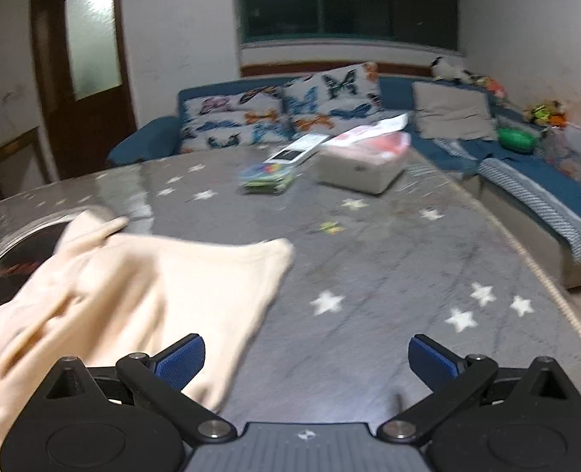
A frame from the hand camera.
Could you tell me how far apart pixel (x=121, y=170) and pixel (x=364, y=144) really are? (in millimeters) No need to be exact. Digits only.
321
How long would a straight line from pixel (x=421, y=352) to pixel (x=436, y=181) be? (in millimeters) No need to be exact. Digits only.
258
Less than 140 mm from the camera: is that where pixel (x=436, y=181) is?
no
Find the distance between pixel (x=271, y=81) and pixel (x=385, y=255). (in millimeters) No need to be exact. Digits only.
1767
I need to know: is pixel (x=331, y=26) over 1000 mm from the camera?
yes
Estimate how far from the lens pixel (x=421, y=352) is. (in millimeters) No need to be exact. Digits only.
103
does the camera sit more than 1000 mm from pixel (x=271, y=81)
yes
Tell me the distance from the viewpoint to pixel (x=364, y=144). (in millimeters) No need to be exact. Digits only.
314
